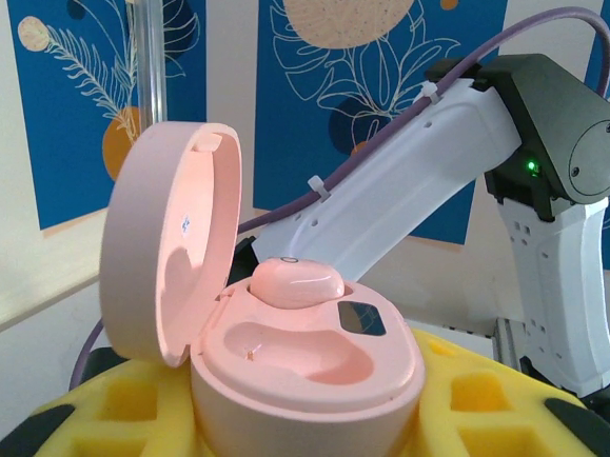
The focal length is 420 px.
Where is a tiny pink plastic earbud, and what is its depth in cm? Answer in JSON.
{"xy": [286, 282], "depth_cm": 8.7}
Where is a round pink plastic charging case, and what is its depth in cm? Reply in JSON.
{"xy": [288, 383], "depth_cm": 5.8}
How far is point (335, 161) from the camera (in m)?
0.778
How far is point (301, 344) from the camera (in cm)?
7.3
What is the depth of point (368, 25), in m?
0.699
